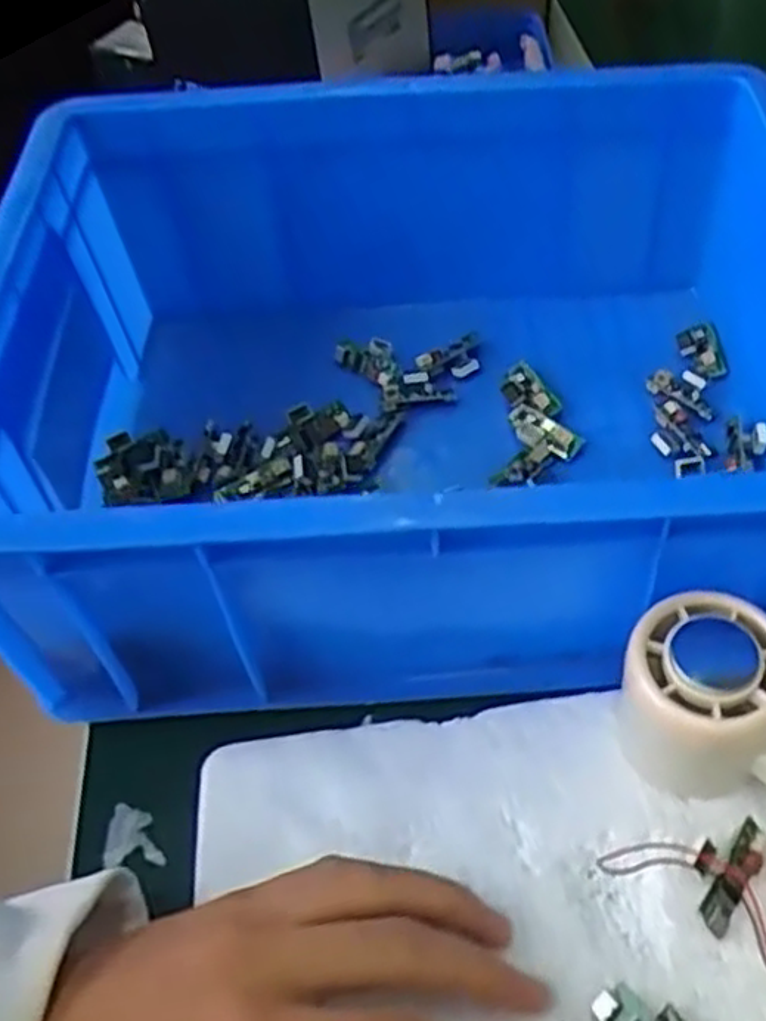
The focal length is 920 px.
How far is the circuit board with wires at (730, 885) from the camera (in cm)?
31.0
